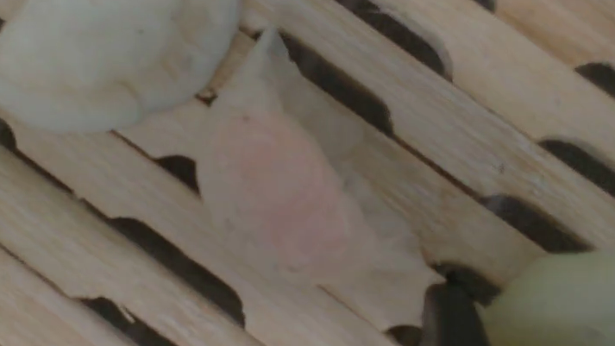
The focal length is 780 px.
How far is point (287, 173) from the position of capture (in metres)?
0.141

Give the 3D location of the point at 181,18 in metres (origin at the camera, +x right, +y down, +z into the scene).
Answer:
(-0.023, -0.028, 0.139)

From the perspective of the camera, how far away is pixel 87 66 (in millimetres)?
139

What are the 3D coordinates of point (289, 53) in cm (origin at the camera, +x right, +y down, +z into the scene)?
(-0.3, -2.2, 14.4)

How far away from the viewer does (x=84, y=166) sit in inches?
5.68

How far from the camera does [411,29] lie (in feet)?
0.484

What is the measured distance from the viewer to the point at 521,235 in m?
0.145

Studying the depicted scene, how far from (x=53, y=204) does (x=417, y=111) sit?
70mm

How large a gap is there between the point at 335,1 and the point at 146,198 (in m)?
0.051

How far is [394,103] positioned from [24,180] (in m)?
0.071

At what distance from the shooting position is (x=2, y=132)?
0.146m

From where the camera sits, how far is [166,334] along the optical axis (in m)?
0.145

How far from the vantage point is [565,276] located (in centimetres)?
13.9

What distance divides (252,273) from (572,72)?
0.069 m

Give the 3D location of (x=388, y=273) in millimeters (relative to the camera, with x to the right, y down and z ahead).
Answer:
(15, 18, 144)

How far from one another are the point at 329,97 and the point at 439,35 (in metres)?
0.023

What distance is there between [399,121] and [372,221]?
19 millimetres

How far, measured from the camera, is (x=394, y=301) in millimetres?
145
